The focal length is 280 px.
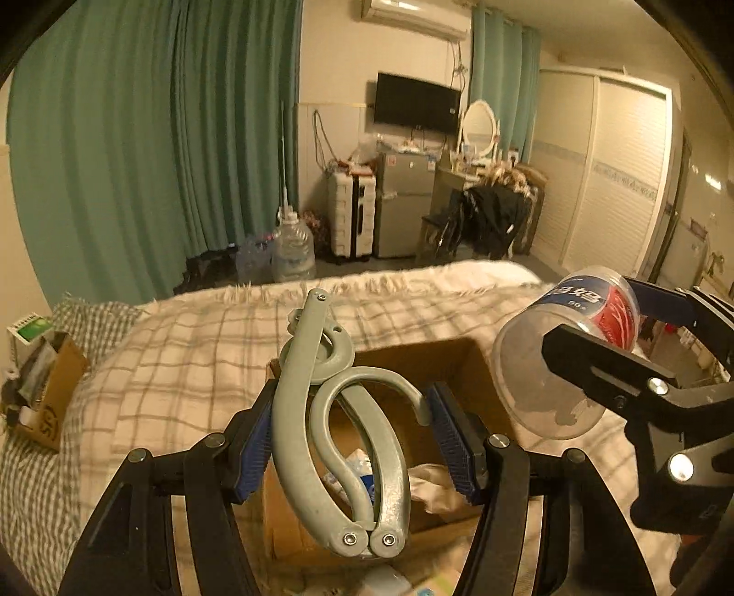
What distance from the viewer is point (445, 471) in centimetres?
25.2

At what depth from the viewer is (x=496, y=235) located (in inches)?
49.73

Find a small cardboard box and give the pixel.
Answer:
(41, 394)

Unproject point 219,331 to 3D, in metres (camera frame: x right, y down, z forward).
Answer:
(-0.214, 0.028, 0.405)

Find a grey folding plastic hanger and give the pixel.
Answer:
(294, 436)

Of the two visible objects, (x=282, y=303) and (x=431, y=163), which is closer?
(x=282, y=303)

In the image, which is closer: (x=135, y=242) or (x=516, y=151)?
(x=135, y=242)

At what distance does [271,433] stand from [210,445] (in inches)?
0.90

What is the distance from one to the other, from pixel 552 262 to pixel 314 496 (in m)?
2.919

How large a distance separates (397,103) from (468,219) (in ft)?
3.990

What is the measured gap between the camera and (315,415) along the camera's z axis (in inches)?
3.82

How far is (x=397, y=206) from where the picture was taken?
187.9 centimetres

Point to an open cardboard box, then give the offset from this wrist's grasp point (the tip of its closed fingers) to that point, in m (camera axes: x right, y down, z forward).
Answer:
(459, 362), offset (0.119, 0.022, 0.177)

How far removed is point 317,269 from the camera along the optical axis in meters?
1.942

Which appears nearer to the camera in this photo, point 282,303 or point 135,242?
point 282,303

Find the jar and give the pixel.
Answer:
(551, 376)

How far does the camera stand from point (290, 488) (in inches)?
2.82

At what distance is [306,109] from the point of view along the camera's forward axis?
165.8cm

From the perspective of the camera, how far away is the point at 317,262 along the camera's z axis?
6.617ft

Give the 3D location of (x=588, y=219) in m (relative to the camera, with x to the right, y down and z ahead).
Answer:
(2.008, -0.813, 1.720)

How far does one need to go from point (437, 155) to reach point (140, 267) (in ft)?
7.464
